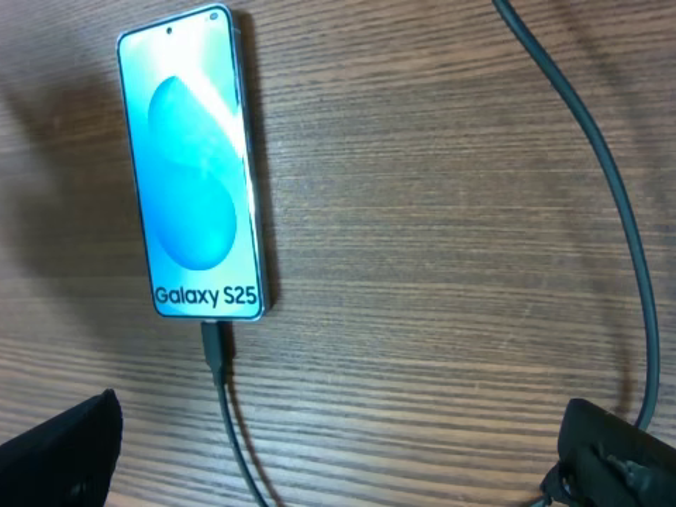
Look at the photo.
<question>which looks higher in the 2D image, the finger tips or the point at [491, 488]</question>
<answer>the finger tips</answer>
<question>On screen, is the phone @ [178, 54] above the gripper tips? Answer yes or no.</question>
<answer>yes</answer>
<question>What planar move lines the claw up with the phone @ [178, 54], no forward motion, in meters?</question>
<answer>0.077 left, then 0.067 up</answer>
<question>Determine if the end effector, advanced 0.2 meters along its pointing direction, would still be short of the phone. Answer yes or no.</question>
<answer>no</answer>
